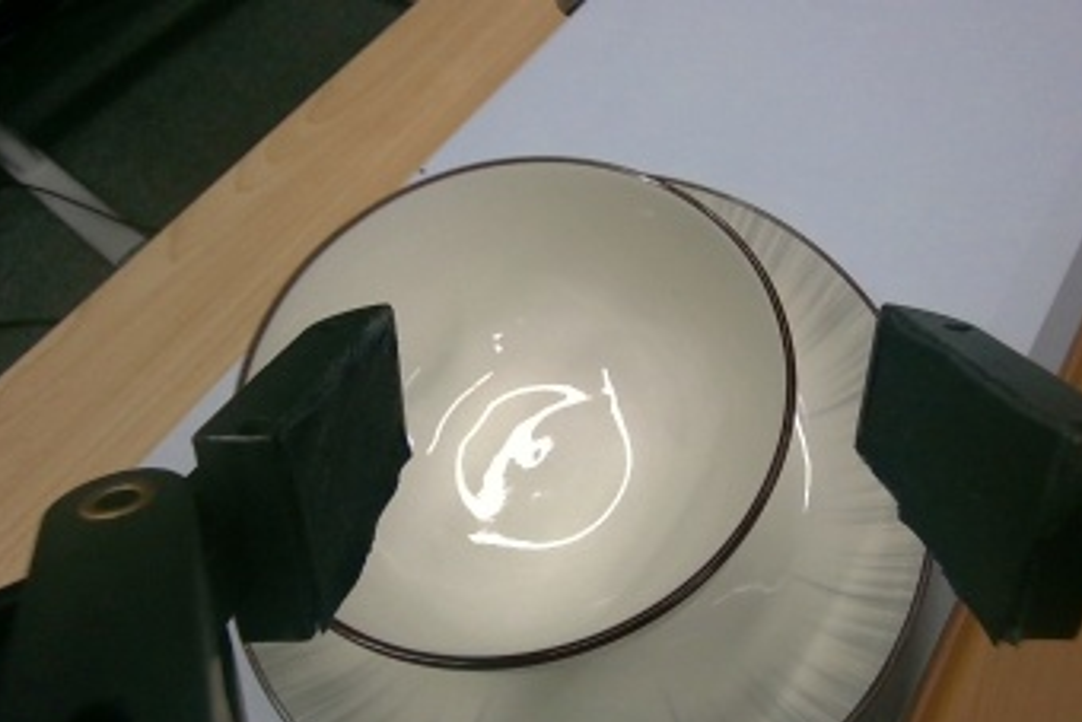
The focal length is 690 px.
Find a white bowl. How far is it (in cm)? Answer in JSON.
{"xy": [513, 510], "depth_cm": 19.9}
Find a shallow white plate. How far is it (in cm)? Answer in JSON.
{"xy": [743, 679], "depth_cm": 16.5}
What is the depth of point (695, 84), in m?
0.278
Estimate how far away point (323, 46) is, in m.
1.447
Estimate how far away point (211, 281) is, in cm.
28.7
